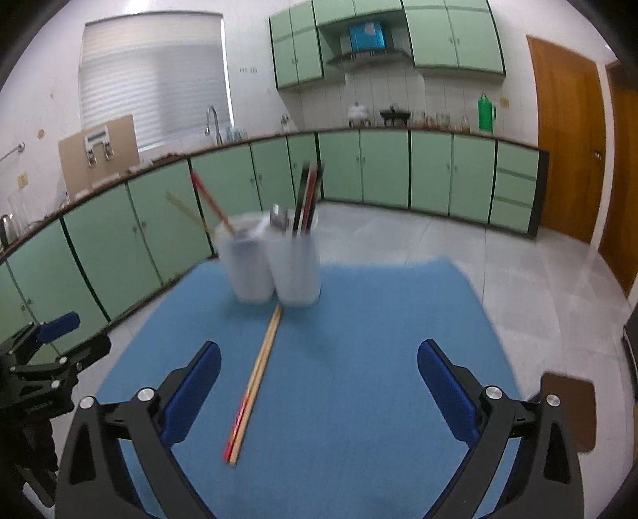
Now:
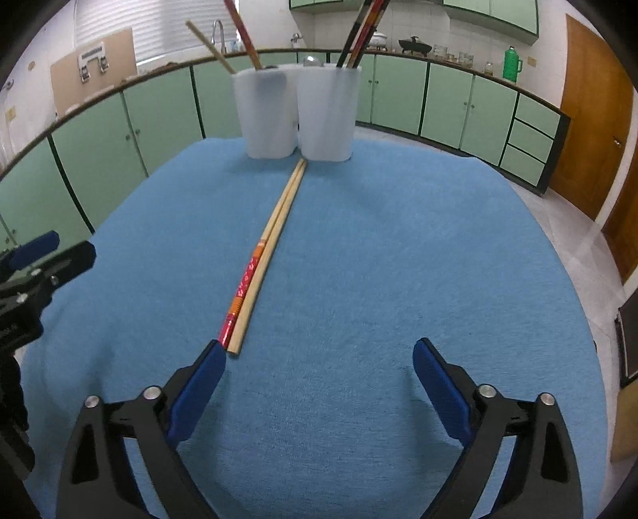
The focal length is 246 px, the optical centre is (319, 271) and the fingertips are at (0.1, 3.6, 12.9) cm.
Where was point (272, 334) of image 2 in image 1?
[262, 457]
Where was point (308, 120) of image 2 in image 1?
[279, 276]
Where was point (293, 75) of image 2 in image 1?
[261, 242]
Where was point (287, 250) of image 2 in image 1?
[264, 398]
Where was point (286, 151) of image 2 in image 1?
[266, 295]
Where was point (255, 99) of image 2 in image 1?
[234, 260]
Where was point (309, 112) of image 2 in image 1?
[278, 270]
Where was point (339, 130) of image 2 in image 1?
[304, 282]
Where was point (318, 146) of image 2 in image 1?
[290, 294]
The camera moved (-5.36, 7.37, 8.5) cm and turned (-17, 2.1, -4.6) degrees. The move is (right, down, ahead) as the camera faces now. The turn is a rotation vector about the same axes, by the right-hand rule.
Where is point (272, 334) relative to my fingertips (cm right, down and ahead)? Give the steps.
Match in image 1: (262, 457)
Lens distortion: too large to triangulate
Estimated depth: about 13.6 cm
Right of the camera: about -2.7 cm
Down from the camera: about 3.6 cm
From the fingertips = (right, down, depth) - fingertips = (-2.7, 3.6, 13.6) - (0.1, 3.6, 12.9) = (-2.8, 0.0, 0.7) cm
Between the fingers? maybe
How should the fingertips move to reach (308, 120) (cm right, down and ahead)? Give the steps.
Match in image 1: (279, 276)
Lens distortion: too large to triangulate
Estimated depth: about 24.6 cm
Right of the camera: about -1.2 cm
Down from the camera: about -17.6 cm
From the fingertips = (right, down, depth) - fingertips = (-1.2, -17.6, 24.6) - (0.1, 3.6, 12.9) = (-1.3, -21.2, 11.7) cm
Between the fingers? no
